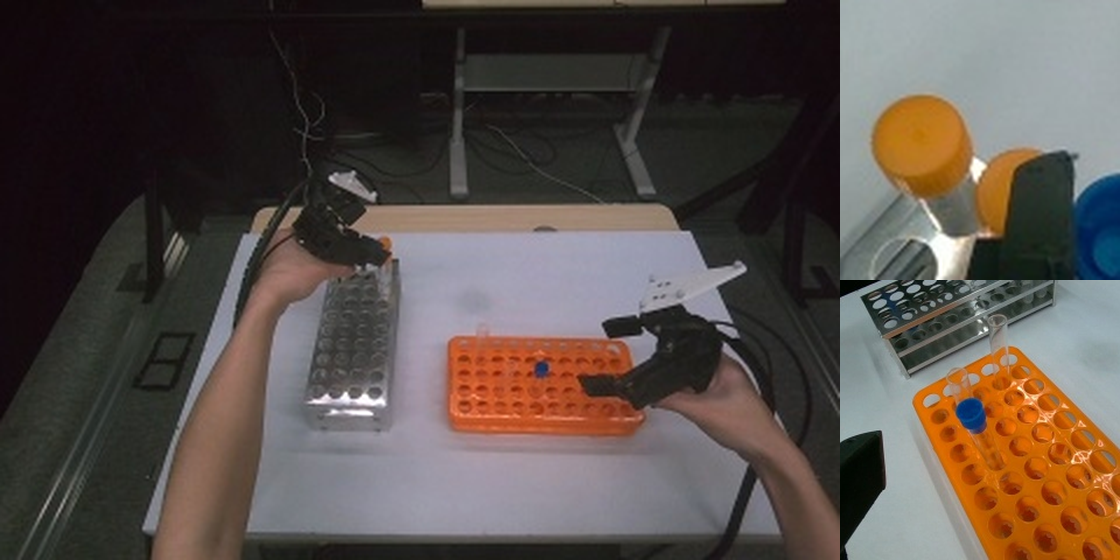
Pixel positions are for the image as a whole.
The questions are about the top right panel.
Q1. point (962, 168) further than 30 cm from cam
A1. No

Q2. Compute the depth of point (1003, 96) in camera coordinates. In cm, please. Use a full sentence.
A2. From where the picture was taken, point (1003, 96) is about 28.6 cm away.

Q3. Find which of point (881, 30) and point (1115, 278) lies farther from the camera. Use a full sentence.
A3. Of point (881, 30) and point (1115, 278), the more remote from the camera is point (881, 30).

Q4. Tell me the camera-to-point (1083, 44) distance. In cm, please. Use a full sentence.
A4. Point (1083, 44) is at a depth of 29.2 cm.

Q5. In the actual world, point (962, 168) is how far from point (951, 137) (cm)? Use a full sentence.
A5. The straight-line distance between point (962, 168) and point (951, 137) is 0.8 cm.

